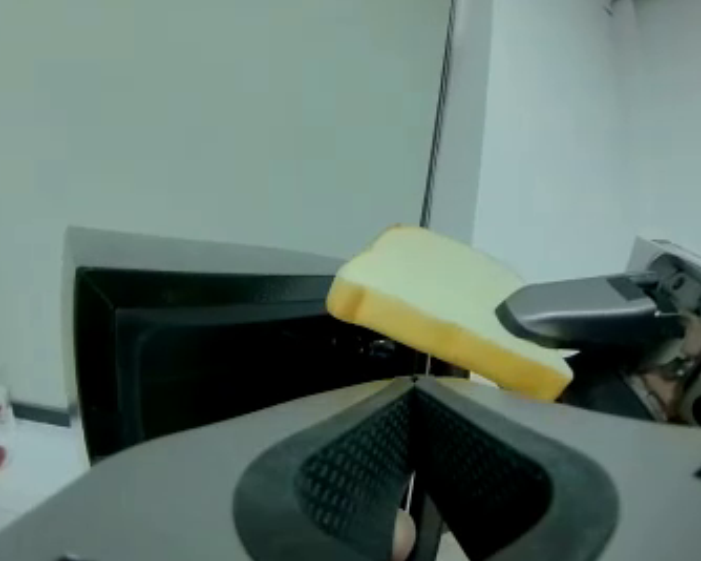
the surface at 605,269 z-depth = 114.2 centimeters
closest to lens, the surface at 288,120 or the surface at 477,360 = the surface at 477,360
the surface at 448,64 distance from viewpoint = 97.6 centimeters
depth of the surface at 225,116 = 78.4 centimeters
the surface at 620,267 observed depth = 119.1 centimeters
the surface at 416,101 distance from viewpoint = 97.1 centimeters
